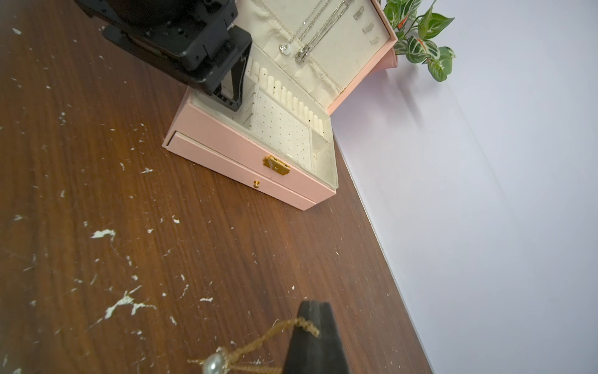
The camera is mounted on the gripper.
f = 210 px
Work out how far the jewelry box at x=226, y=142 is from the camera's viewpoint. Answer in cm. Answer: Approximately 26.1 centimeters.
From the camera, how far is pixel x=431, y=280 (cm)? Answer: Roughly 50.8 centimeters from the viewpoint.
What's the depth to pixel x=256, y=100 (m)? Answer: Its depth is about 0.334 meters.
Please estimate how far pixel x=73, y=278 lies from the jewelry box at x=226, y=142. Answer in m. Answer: Just about 0.176 meters.
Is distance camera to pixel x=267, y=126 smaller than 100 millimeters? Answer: no
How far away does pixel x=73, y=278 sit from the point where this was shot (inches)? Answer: It's about 6.6 inches away.
